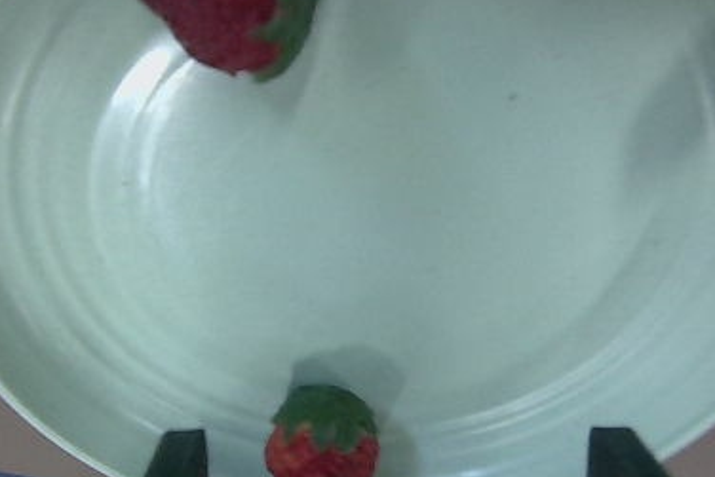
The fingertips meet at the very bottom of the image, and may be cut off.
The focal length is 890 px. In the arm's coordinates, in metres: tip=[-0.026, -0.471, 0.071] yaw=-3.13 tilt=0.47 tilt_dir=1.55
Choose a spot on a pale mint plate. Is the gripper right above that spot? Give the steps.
Pale mint plate: pixel (533, 202)
Spot straight below the gripper: (389, 226)
Gap right in the image ≈ 0.034 m
Gap up in the image ≈ 0.007 m
Image right, in the arm's axes = (cos(yaw), sin(yaw)) = (cos(-3.13), sin(-3.13)) = (-1.000, -0.012)
Image up, in the arm's axes = (-sin(yaw), cos(yaw)) = (0.012, -1.000)
Move = gap right · image right + gap up · image up = 0.034 · (-1.000, -0.012) + 0.007 · (0.012, -1.000) = (-0.034, -0.007) m
Target = tip + move = (-0.026, -0.471) + (-0.034, -0.007) = (-0.060, -0.478) m
Length of the move = √((-0.034)² + (-0.007)²) = 0.035 m
Lined up (within 0.02 m)? 0.035 ≥ 0.02, so no
